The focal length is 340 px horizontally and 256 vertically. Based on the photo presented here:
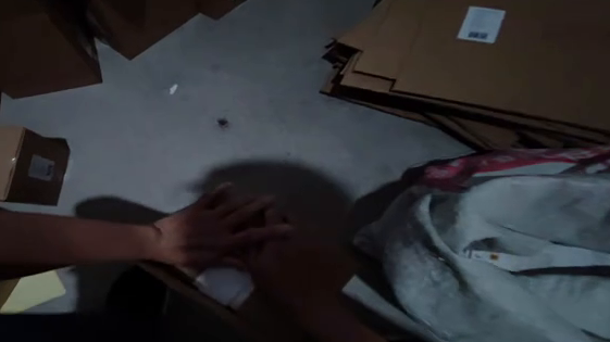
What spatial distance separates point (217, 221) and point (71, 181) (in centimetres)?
38.3

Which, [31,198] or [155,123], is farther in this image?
[155,123]

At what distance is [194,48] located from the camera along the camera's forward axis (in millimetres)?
709

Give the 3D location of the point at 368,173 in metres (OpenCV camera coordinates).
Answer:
(0.101, 0.005, 0.705)

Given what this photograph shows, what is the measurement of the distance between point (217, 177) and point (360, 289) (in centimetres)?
34.4

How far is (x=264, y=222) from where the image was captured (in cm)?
43.5

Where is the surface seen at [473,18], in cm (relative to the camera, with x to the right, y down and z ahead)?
(24.1, -31.9, 66.4)

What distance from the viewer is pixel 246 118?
2.244 ft

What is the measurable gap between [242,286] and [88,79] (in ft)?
1.981

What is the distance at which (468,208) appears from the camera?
40.2 centimetres

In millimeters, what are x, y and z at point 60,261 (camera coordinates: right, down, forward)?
(-212, 112, 255)

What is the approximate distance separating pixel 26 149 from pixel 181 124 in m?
0.306

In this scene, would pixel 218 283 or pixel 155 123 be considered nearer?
pixel 218 283

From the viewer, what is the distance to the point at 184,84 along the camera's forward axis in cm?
67.5

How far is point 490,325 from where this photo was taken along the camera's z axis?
413 millimetres

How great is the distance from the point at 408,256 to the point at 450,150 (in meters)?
0.387

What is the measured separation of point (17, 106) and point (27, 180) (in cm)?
30.5

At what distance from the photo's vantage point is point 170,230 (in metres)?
0.399

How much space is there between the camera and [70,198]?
0.570 m

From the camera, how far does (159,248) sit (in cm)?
37.5
